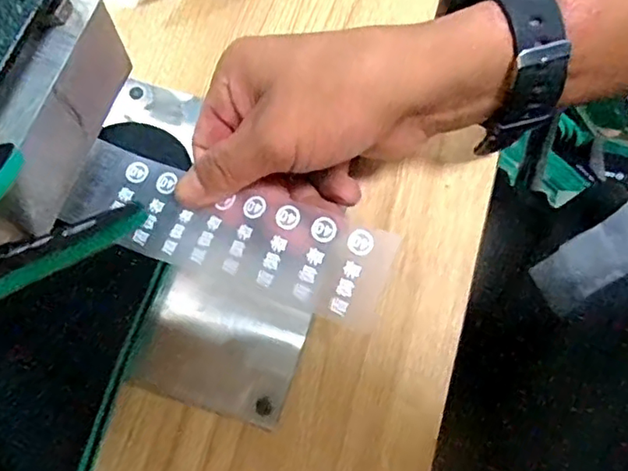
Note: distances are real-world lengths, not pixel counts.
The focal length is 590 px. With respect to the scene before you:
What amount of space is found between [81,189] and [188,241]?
0.06m

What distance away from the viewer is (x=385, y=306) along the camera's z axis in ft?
0.91

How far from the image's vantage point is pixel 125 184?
10.78 inches

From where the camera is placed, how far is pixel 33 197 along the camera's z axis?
20.3cm

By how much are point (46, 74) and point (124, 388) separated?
0.14 m

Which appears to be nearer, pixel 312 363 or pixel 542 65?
pixel 542 65

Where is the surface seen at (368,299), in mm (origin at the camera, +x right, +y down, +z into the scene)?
(25, 30, 276)

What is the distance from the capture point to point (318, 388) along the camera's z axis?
26.2 centimetres

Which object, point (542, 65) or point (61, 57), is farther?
point (542, 65)

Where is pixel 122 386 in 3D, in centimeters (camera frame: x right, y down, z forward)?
(-8.3, 6.5, 25.7)

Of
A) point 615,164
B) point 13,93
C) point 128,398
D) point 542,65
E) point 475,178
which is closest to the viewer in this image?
point 13,93

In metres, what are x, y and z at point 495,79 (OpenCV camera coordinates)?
(0.069, -0.059, 0.224)

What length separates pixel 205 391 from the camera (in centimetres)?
25.9

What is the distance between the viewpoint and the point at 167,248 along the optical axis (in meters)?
0.26

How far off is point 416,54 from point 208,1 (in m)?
0.16

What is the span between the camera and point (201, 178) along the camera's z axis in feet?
0.82

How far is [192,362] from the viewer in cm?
25.9

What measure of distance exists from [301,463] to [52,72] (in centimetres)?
18.1

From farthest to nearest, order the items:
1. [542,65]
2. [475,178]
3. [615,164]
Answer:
[615,164]
[475,178]
[542,65]

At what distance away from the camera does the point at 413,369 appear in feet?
0.88

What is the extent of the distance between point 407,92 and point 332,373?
126 mm

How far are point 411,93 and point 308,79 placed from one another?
39mm

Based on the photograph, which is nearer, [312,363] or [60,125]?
[60,125]
